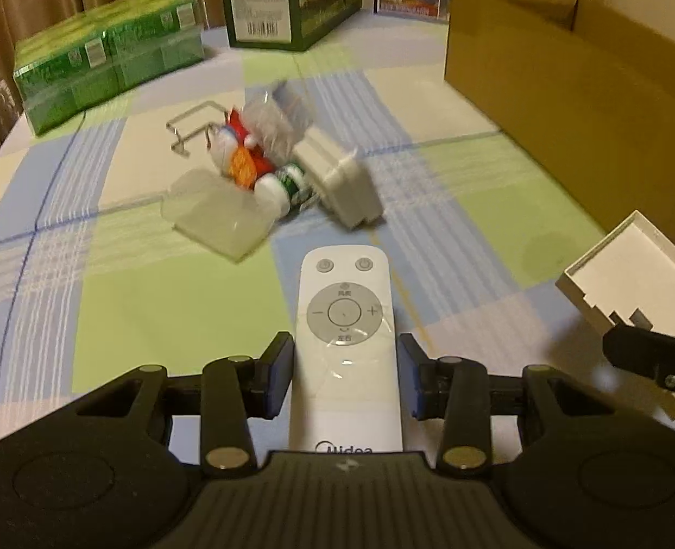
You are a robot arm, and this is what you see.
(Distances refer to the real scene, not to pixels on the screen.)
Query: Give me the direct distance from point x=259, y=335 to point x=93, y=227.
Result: 18.7 cm
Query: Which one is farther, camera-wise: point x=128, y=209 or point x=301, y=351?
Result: point x=128, y=209
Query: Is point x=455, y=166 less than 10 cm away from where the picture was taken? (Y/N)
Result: N
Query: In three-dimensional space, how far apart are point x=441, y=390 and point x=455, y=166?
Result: 27.2 cm
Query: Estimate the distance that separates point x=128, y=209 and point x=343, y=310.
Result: 24.2 cm
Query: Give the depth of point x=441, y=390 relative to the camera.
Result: 10.5 cm
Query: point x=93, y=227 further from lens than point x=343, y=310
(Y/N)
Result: Y
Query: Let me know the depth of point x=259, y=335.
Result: 23.5 cm
